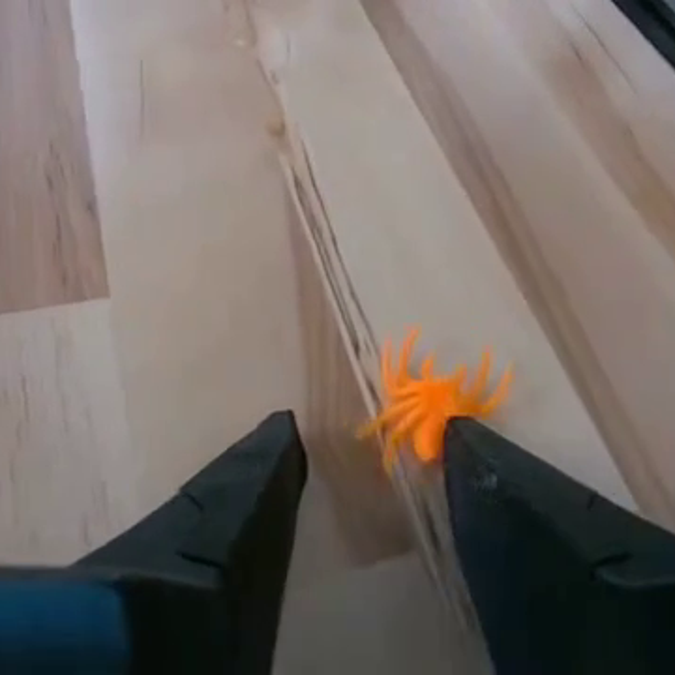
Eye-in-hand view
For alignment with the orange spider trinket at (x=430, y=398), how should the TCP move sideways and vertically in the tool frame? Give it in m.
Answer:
right: 0.008 m, up: 0.013 m
